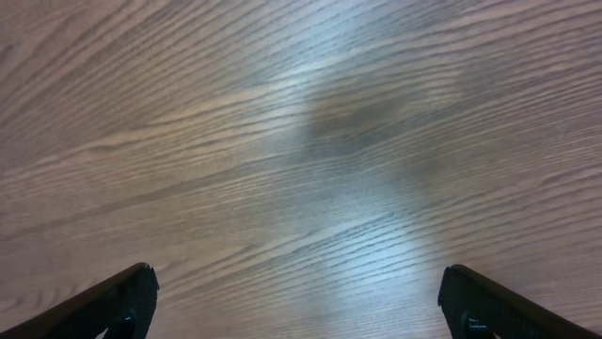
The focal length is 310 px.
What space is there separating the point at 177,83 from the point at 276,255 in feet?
0.693

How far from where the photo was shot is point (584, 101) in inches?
10.19

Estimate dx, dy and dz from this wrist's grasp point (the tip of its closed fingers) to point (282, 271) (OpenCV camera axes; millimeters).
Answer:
(-18, 84, 257)

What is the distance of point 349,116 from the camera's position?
28.9cm

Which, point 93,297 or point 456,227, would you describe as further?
point 456,227

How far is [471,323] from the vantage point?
0.082m

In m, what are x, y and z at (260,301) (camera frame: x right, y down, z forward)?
(-0.046, 0.162, 0.369)

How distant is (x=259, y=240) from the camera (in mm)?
344

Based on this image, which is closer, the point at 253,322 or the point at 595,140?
the point at 595,140

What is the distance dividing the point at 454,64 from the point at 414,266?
20.6cm

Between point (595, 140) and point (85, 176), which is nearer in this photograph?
point (595, 140)

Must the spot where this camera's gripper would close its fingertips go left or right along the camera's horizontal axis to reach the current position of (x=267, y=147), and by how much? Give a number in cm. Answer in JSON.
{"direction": "left", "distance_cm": 3.1}

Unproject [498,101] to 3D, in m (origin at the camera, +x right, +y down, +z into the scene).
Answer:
(0.177, -0.059, 0.268)

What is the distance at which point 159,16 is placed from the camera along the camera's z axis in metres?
0.286

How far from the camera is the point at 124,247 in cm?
37.3

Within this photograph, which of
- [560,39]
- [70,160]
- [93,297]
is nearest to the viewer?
[93,297]

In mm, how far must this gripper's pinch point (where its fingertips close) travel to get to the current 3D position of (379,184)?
226

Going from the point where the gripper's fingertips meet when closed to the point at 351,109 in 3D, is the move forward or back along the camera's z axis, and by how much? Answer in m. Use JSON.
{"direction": "forward", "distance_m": 0.193}

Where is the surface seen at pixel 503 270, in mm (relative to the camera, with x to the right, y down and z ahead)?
(213, 106, 314)

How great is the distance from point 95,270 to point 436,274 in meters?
0.416

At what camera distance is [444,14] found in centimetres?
25.4

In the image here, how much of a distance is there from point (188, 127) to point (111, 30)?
0.385ft

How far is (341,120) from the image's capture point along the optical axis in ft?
0.956

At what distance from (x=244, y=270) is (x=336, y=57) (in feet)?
0.836

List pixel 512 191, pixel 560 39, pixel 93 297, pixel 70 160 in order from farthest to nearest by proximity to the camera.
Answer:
pixel 70 160
pixel 512 191
pixel 560 39
pixel 93 297

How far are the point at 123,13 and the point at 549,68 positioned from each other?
1.268 ft

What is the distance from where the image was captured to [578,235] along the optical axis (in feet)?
0.961
